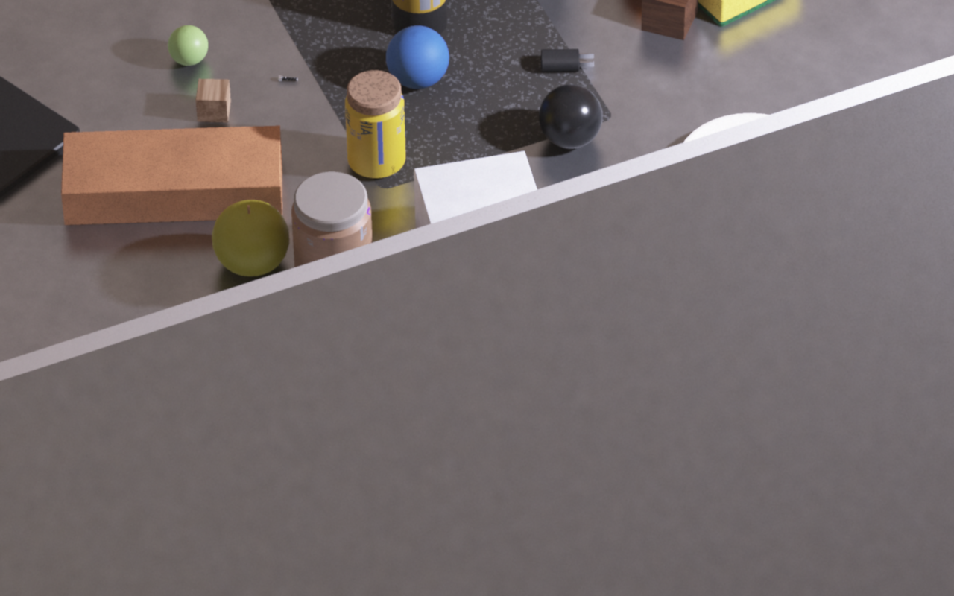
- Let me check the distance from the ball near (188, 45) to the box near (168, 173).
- about 0.20 meters
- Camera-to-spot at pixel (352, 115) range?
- about 4.19 meters
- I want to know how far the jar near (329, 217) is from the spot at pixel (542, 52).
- about 0.41 meters
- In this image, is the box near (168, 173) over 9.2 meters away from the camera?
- nope
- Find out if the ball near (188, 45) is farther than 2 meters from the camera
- yep
